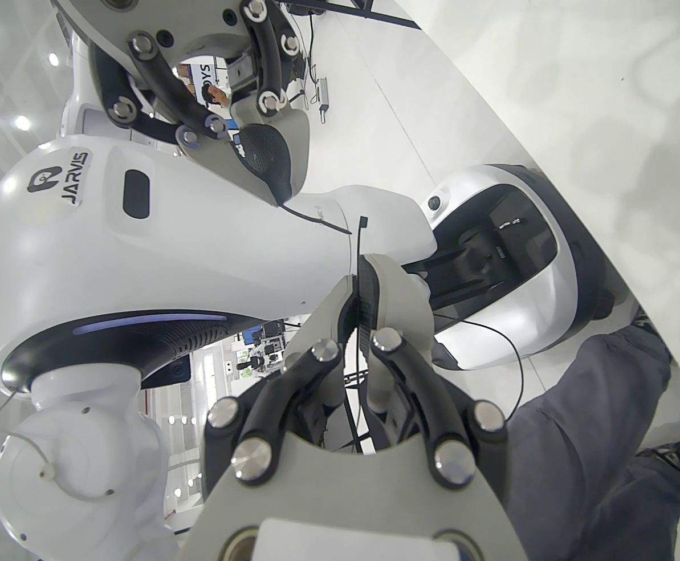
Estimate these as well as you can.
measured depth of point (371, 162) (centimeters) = 186.1
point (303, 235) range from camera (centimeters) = 38.4
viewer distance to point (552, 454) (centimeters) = 42.3
